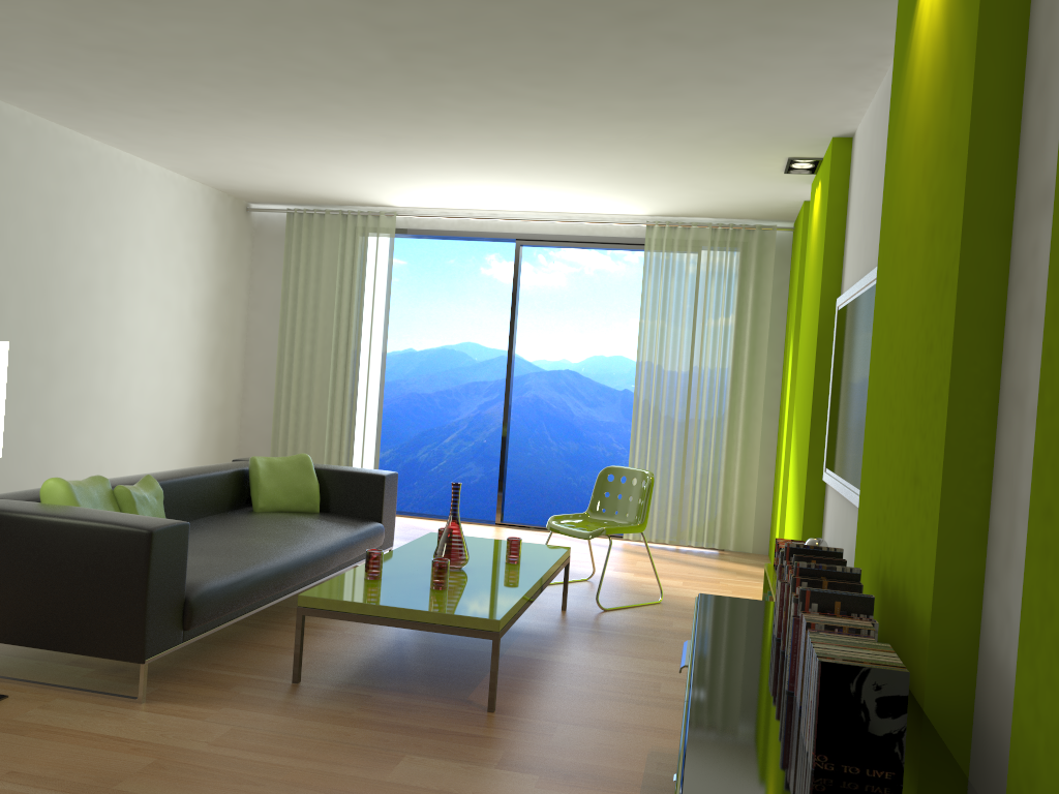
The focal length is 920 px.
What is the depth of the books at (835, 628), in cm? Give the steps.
Edges: (799, 638), (877, 638)
True size ≈ 17.1 cm
Apparent size = 877 − 799 = 78 px
Distance from the camera = focal length × true size ÷ apparent size = 920 × 17.1 ÷ 78 = 201.7 cm
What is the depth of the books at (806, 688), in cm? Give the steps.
Edges: (798, 730), (901, 661)
True size ≈ 24.3 cm
Apparent size = √((901 − 798)² + (730 − 661)²) = 124 px
Distance from the camera = focal length × true size ÷ apparent size = 920 × 24.3 ÷ 124 = 180.3 cm
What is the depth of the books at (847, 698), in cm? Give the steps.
Edges: (853, 652), (853, 762)
True size ≈ 20.5 cm
Apparent size = 762 − 652 = 110 px
Distance from the camera = focal length × true size ÷ apparent size = 920 × 20.5 ÷ 110 = 171.5 cm
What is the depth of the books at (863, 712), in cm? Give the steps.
Edges: (849, 664), (849, 752)
True size ≈ 15.9 cm
Apparent size = 752 − 664 = 88 px
Distance from the camera = focal length × true size ÷ apparent size = 920 × 15.9 ÷ 88 = 166.2 cm
